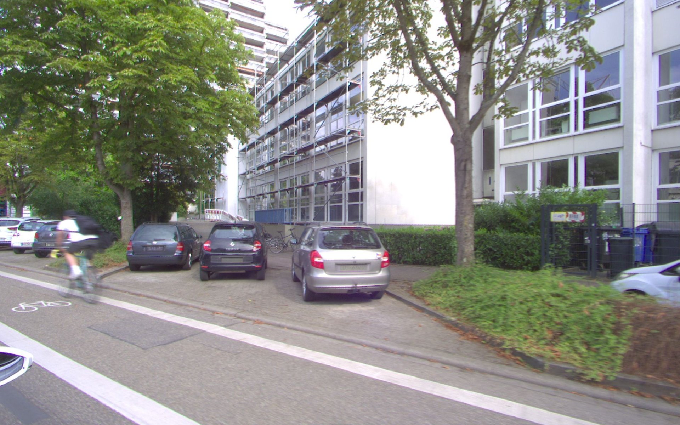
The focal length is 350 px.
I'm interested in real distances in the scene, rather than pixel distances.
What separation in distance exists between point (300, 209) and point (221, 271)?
12.9m

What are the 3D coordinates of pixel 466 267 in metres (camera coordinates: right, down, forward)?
(2.48, 0.92, 6.80)

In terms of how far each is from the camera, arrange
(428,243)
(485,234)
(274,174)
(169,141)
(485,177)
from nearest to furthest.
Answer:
(485,234), (428,243), (169,141), (485,177), (274,174)

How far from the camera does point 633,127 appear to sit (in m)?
12.9

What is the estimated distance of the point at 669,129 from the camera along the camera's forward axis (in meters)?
13.3

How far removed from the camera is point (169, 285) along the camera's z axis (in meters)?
8.19

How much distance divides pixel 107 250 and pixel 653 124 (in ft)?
61.3

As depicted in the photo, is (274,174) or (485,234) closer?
(485,234)

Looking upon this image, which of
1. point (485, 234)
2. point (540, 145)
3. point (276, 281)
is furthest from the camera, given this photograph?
point (540, 145)

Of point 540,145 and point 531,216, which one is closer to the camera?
point 531,216

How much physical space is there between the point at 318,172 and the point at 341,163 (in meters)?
3.15

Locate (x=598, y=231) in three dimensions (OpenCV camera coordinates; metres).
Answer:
(6.71, 0.32, 9.05)

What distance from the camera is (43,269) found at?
34.6 ft

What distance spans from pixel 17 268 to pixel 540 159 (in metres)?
20.4

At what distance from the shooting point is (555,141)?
15298mm

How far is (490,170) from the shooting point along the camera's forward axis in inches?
855

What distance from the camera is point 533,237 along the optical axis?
10.1m

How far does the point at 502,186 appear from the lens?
17528mm

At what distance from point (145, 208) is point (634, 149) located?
944 inches

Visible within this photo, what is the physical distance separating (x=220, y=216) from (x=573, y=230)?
2516 centimetres

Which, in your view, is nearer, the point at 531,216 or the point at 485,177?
the point at 531,216

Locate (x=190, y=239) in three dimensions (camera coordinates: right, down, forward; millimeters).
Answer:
(-4851, 645, 11255)

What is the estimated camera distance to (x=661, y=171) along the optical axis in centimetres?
1374
